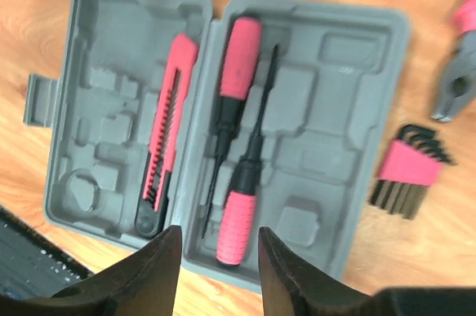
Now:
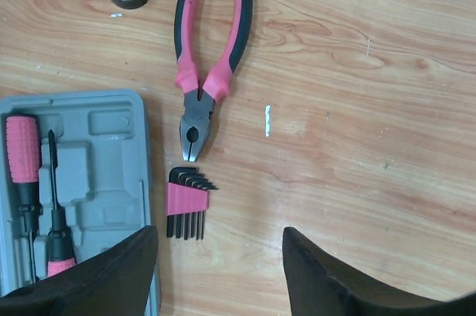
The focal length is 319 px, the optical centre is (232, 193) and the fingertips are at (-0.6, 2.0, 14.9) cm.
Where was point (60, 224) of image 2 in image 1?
[255, 154]
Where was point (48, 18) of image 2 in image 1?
out of view
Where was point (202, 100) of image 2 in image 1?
out of view
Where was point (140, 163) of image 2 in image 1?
[380, 107]
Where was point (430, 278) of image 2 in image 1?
out of view
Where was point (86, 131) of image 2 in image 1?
[315, 55]
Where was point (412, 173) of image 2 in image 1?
out of view
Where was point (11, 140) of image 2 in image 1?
[233, 46]
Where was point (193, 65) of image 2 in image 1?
out of view
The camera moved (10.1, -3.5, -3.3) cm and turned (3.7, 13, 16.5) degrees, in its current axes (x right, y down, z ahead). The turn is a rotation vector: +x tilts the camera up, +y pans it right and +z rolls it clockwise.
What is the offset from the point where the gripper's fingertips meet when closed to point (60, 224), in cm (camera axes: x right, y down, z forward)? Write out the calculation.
In image 1: (255, 154)
Lens distortion: small
Corrected for the turn = (255, 154) rotated by (-3.7, -13, -16.5) degrees = (174, 180)
Disparity in x = 174 - 60 = 114 px
Pixels from centre = 174 - 232 = -58 px
Depth = (focal length * move right - pixels from centre * move ahead) / disparity = (319 * 10.1 - (-58) * (-3.3)) / 114 = (3221.9 - 191.4) / 114 = 3030.5 / 114 = 26.6 cm
Right of the camera: about -14.6 cm
Down from the camera: about 2.6 cm
Offset = (right, down, depth) - fingertips = (-14.6, 2.6, 26.6) - (-0.6, 2.0, 14.9) = (-14.0, 0.6, 11.7) cm
Between the fingers? no
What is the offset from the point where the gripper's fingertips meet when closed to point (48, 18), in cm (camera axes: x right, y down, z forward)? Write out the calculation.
In image 1: out of view, so can't triangulate
Depth: about 26.7 cm
Right of the camera: about -15.7 cm
Down from the camera: about -14.9 cm
Offset = (right, down, depth) - fingertips = (-15.7, -14.9, 26.7) - (-0.6, 2.0, 14.9) = (-15.1, -16.9, 11.8) cm
Between the fingers? no
